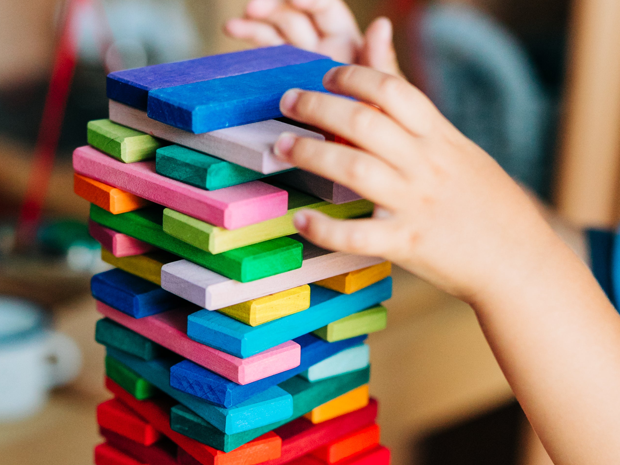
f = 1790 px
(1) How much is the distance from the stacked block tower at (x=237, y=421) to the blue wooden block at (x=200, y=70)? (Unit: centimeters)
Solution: It's about 11.2 centimeters.
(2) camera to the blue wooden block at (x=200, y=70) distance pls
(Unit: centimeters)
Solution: I'd estimate 56.2 centimeters.
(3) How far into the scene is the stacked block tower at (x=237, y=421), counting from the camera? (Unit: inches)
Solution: The stacked block tower at (x=237, y=421) sits about 21.3 inches away.
